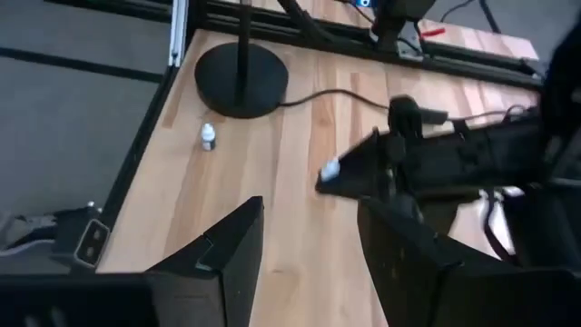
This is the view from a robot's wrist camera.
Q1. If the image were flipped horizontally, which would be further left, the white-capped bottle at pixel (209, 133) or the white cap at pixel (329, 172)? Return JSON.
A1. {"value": "the white cap"}

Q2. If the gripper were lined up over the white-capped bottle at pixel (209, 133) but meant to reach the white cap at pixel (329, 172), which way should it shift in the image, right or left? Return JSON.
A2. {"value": "right"}

